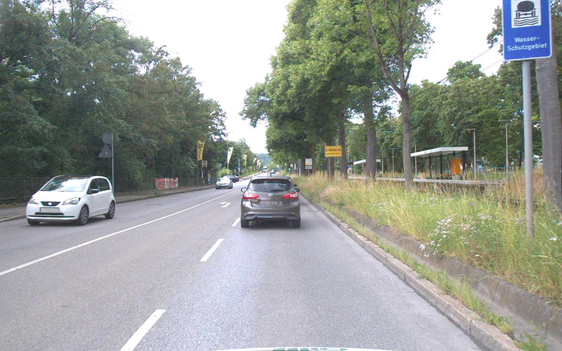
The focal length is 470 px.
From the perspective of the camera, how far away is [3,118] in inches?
805

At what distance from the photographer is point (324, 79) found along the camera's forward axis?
19.9m

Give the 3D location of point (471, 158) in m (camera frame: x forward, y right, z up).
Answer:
(47.01, 18.50, 1.30)

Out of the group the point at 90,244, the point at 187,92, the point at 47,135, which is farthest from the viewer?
the point at 187,92

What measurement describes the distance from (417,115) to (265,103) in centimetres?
2477

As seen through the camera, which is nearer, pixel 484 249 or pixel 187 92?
pixel 484 249

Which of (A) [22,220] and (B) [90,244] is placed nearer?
(B) [90,244]

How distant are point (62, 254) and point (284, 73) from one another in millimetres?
17569

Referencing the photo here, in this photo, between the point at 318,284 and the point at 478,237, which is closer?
the point at 478,237

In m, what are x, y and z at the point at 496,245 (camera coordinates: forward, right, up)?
(5.85, 2.62, -0.86)

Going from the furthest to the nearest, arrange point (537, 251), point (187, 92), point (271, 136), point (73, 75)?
point (271, 136) → point (187, 92) → point (73, 75) → point (537, 251)

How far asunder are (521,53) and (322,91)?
60.8ft

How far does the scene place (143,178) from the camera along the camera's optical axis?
127ft

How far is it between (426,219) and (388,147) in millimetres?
69206

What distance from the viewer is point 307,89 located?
23163 millimetres

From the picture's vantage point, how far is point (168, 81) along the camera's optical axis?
45.2 metres

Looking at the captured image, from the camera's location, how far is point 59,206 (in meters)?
14.4

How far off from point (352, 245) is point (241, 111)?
95.9 ft

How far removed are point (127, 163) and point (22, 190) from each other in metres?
15.4

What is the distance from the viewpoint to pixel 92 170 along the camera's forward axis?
33.6m

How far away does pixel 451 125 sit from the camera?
4934 cm

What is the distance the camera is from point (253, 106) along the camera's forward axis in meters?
37.2

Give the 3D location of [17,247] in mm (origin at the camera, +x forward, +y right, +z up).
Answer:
(9717, -5507, -1458)
